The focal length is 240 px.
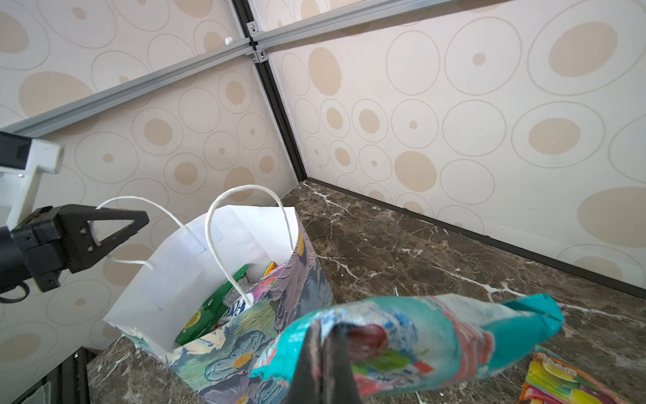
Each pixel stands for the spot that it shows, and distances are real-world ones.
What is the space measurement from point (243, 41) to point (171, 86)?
0.702 ft

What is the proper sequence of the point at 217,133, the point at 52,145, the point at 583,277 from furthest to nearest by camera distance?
the point at 217,133
the point at 583,277
the point at 52,145

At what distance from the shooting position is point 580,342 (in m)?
0.347

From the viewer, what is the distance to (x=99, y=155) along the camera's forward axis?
512 millimetres

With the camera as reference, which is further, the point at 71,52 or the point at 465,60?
the point at 71,52

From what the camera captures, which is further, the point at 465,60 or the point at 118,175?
the point at 118,175

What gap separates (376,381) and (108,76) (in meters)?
0.681

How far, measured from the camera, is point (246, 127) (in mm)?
730

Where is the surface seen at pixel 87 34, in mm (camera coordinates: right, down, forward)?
(-450, -300, 457)

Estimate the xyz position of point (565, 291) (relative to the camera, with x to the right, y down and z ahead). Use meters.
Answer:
(0.399, 0.138, 0.396)

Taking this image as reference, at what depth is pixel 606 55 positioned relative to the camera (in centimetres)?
28.7

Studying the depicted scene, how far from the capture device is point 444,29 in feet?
1.238

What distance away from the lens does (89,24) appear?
45.5 cm

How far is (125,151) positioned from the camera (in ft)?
1.778

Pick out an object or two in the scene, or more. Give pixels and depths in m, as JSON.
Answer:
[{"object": "teal snack packet", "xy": [426, 340], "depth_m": 0.095}, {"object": "multicolour fruit packet", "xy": [567, 389], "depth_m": 0.292}]

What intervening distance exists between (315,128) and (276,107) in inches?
5.51

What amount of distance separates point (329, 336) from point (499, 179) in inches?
19.83

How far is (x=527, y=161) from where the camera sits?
40.6 cm
